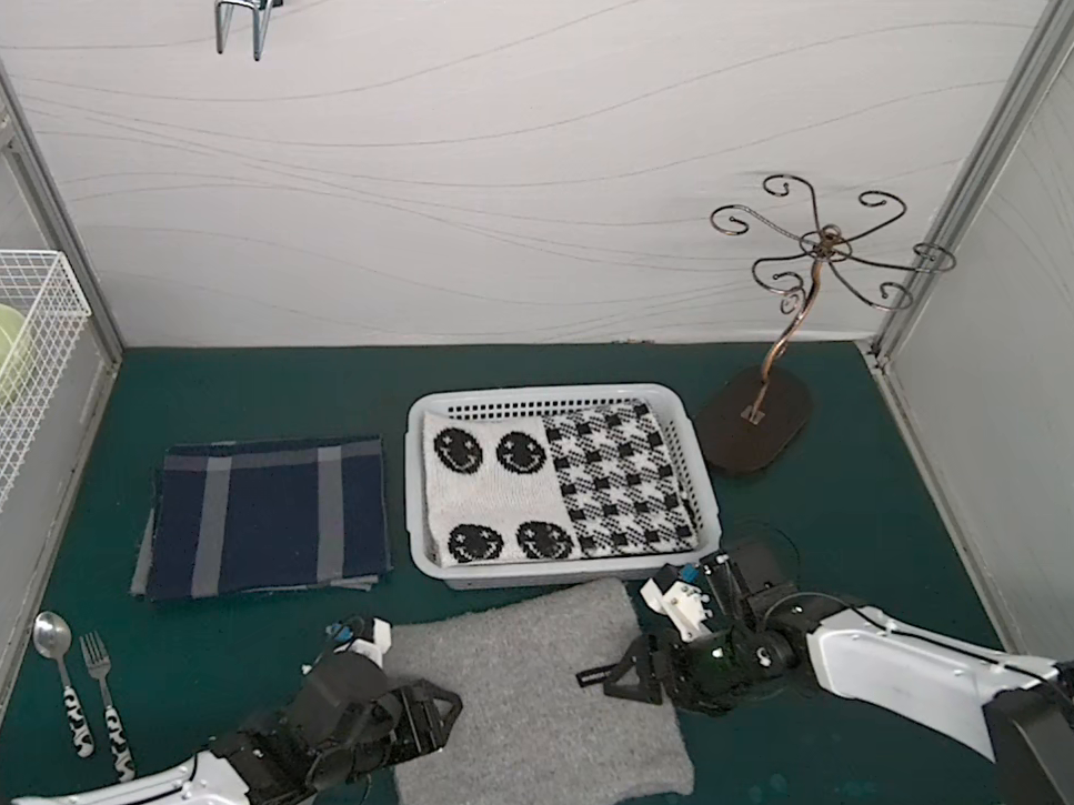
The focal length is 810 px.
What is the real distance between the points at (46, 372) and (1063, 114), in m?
1.111
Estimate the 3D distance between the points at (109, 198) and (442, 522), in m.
0.609
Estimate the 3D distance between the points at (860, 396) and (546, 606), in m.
0.611
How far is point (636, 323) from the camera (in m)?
1.238
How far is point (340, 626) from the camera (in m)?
0.806
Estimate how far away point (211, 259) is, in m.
1.137
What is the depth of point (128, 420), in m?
1.166
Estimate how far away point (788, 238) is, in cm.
91.1
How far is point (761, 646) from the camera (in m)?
0.681
